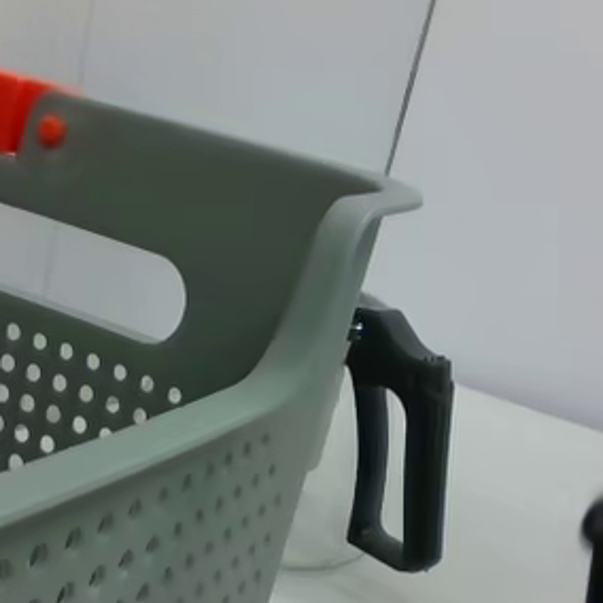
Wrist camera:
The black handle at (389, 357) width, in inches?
About 1.5 inches.
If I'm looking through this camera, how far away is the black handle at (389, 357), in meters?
About 0.520 meters.
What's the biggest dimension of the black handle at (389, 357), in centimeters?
About 10.6 centimeters.
